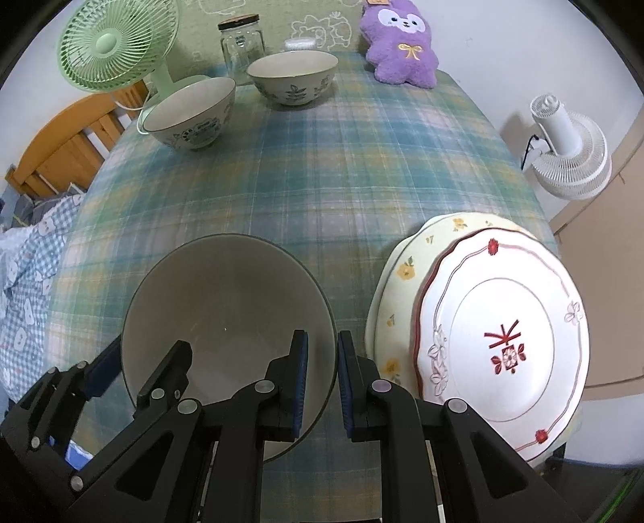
* **the stacked plates at pixel 498,334 to the spot at pixel 500,247 straight line:** 6.5 centimeters
* **the spot at pixel 243,252 to the spot at pixel 439,175 straight line:** 22.3 centimeters
* **the spot at pixel 233,302 to the spot at pixel 258,175 straight line:** 15.1 centimeters
